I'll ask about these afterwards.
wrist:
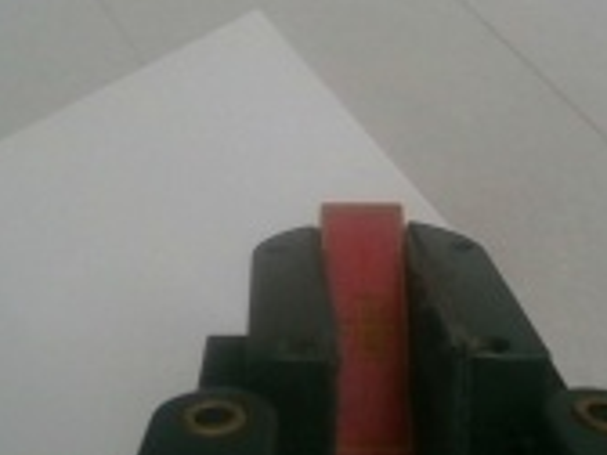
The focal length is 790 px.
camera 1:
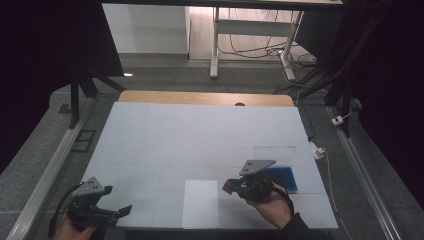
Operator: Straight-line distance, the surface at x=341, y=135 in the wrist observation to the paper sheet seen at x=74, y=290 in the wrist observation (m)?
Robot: Around 0.082 metres.
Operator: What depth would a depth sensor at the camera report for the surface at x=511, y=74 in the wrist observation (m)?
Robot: The surface at x=511, y=74 in the wrist observation sits about 0.223 metres away.
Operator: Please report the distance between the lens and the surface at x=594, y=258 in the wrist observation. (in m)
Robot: About 0.192 metres.
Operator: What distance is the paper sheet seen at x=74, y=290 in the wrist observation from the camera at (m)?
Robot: The depth is 0.198 metres.
